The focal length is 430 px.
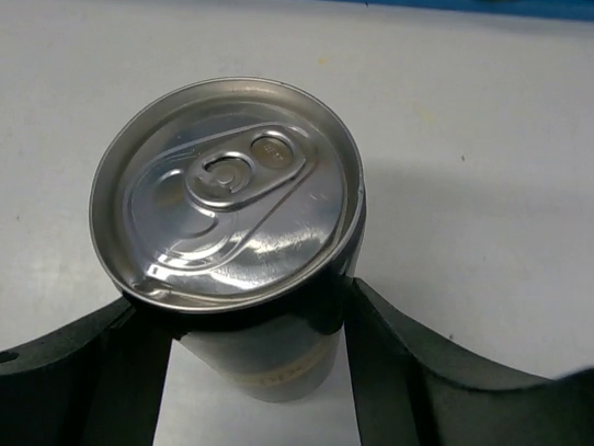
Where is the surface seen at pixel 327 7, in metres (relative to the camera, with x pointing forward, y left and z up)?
(0.281, -0.019, 0.140)

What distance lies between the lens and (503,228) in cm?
24.8

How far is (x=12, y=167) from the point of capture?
0.236 m

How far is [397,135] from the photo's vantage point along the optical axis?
0.259 m

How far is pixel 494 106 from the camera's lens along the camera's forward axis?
0.270m

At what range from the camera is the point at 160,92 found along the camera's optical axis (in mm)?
256

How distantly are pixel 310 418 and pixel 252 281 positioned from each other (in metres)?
0.155

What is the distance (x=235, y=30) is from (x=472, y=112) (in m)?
0.157

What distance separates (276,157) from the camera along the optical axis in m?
0.095

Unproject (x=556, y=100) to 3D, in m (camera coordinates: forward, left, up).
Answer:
(0.275, -0.162, 0.077)

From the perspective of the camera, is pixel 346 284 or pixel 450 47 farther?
pixel 450 47

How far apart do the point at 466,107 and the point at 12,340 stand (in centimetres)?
28.7

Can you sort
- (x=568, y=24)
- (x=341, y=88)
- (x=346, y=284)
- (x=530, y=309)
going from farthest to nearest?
(x=568, y=24) → (x=341, y=88) → (x=530, y=309) → (x=346, y=284)

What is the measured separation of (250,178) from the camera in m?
0.093

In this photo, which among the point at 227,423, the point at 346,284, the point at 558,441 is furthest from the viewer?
the point at 227,423

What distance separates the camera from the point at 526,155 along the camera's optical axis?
26.2 centimetres

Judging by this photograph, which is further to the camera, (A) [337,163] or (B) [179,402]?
(B) [179,402]

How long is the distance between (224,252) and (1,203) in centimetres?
20.7

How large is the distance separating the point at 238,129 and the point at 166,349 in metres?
0.068

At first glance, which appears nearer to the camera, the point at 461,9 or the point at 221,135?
the point at 221,135

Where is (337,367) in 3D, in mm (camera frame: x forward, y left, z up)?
(219, -20, -74)

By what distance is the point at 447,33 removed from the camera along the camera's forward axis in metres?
0.283
